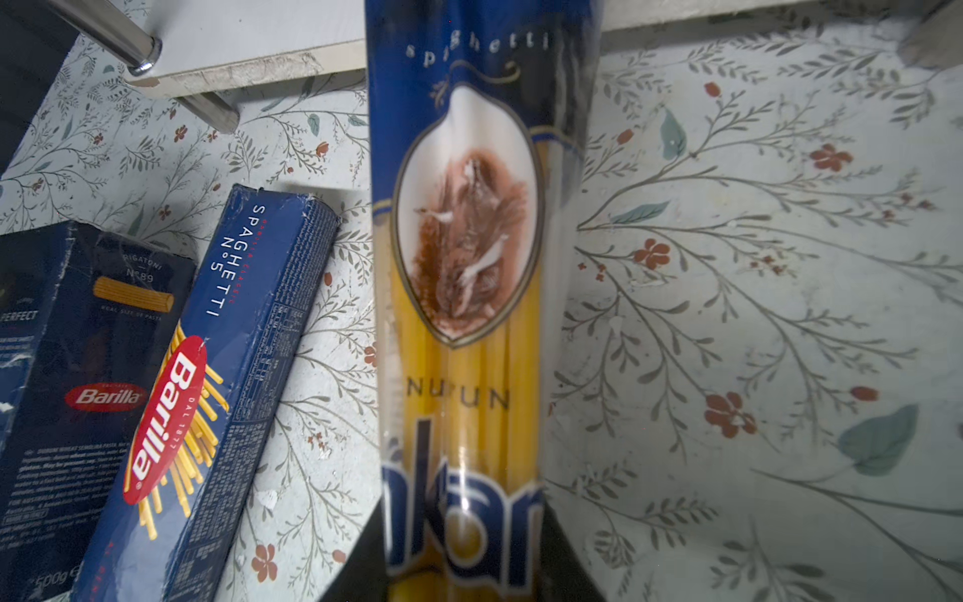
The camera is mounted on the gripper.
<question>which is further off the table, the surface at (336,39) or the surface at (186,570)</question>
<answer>The surface at (336,39) is higher.</answer>
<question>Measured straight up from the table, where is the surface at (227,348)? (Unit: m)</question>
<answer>It's 0.036 m up.</answer>
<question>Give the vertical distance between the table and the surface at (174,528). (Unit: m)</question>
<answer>It's 0.036 m up.</answer>
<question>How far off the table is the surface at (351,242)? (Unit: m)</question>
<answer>Its height is 0.000 m.</answer>
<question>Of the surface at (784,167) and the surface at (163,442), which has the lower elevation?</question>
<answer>It's the surface at (784,167).</answer>
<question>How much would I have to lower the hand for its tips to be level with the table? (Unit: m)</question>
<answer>The drop is 0.082 m.</answer>
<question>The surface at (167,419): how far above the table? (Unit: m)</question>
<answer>Its height is 0.042 m.</answer>
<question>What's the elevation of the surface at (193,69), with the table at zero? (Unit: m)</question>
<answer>Its height is 0.065 m.</answer>
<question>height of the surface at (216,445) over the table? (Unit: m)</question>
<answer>Its height is 0.033 m.</answer>
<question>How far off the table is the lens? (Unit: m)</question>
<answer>It's 0.182 m up.</answer>
